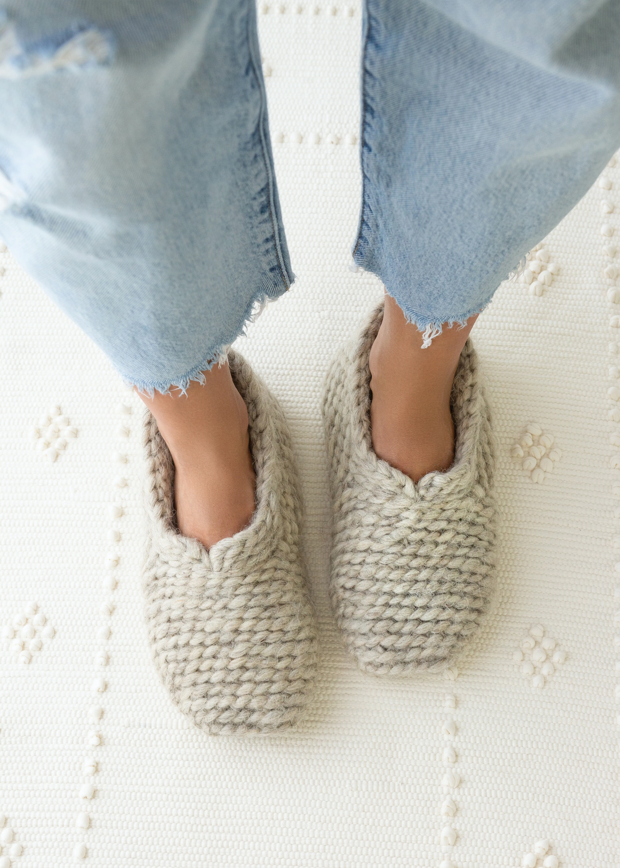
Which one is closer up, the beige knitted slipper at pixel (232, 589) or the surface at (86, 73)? The surface at (86, 73)
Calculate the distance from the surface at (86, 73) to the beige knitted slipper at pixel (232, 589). 31.7 cm
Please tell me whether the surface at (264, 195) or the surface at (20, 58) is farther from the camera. The surface at (264, 195)
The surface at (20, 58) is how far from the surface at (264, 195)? 12.3 cm
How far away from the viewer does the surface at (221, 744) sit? 61.0 cm
